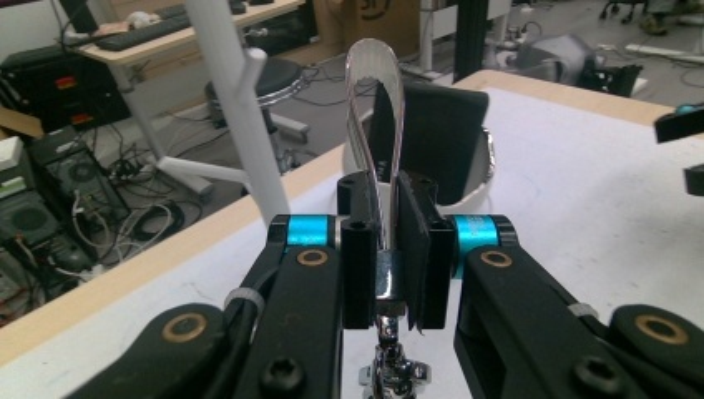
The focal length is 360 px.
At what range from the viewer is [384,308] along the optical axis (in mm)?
89

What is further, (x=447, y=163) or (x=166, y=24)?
(x=166, y=24)

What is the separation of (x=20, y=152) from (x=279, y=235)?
1707 mm

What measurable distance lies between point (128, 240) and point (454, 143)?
56.67 inches

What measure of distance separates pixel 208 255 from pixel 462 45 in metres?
1.207

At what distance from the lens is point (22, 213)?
1.120m

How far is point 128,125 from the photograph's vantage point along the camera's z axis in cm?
227.6

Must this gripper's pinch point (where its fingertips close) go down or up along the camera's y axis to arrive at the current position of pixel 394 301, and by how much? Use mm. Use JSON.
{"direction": "down", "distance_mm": 18}

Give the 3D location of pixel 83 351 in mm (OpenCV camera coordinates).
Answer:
(-223, 126, 297)

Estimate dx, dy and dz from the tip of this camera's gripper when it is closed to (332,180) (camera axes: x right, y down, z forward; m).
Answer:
(-0.034, -0.032, 0.342)

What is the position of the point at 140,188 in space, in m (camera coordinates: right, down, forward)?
(-0.982, -0.051, 1.662)

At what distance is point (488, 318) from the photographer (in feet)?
0.208

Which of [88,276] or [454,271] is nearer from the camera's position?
[454,271]

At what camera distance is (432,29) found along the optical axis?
2057mm

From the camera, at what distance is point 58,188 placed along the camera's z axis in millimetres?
1297

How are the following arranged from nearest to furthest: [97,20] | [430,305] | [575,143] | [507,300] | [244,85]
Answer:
[507,300] < [430,305] < [244,85] < [575,143] < [97,20]

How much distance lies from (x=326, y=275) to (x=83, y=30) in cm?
168.9

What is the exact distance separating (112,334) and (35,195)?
3.736 ft

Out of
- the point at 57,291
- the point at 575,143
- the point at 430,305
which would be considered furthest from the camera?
the point at 57,291

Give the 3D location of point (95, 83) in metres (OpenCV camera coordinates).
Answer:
(-1.567, -0.706, 2.181)

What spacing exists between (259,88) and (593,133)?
865mm

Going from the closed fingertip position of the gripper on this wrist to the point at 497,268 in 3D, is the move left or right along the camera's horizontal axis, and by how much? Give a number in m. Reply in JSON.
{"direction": "right", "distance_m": 0.019}

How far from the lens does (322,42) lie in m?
2.718

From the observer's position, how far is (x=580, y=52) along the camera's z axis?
5.427 ft

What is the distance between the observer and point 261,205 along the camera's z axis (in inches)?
9.43

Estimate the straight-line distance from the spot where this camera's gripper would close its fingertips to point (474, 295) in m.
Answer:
0.047

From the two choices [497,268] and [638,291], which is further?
[638,291]
